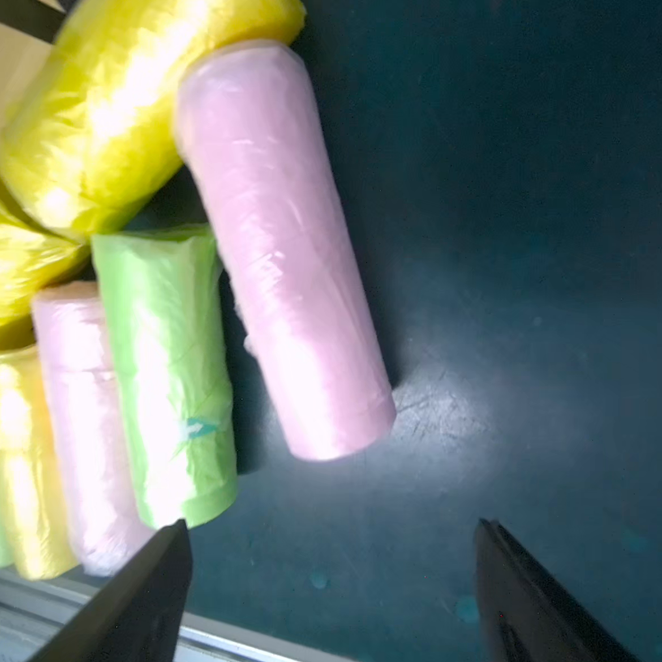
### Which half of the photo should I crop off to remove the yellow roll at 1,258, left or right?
Left.

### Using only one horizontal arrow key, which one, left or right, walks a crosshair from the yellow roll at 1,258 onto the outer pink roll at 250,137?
Right.

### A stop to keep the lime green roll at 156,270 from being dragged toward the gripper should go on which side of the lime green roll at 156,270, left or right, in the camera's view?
Right.

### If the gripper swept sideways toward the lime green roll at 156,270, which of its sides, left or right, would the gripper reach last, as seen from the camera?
Left.

